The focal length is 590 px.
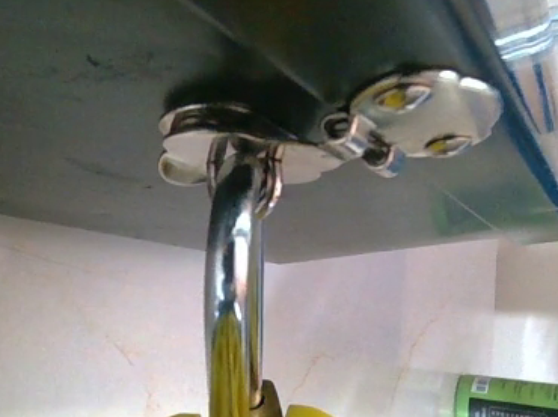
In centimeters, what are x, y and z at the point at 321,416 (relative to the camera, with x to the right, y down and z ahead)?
(0.6, 3.0, 8.4)

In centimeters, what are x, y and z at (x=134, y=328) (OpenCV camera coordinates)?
(-4.1, 3.4, 16.3)

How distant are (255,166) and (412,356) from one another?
0.34 m

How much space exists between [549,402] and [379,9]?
468 mm

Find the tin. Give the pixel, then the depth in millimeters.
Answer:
(18, 0), 46 millimeters

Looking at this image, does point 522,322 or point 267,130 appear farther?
point 522,322

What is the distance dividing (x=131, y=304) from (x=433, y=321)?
311 mm

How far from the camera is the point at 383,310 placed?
339mm

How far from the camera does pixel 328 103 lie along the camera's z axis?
66 millimetres

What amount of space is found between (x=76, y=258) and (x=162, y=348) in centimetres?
4.3

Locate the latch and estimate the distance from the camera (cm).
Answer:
(252, 145), 6.8 cm

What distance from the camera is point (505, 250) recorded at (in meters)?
0.72

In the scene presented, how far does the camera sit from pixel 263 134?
2.68 inches

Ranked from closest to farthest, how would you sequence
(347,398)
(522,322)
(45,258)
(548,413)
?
(45,258), (347,398), (548,413), (522,322)

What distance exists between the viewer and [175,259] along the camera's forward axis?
178mm

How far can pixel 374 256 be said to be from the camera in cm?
32.6

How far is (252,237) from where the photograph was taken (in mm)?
66

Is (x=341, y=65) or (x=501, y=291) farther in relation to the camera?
(x=501, y=291)

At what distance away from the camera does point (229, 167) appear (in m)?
0.07
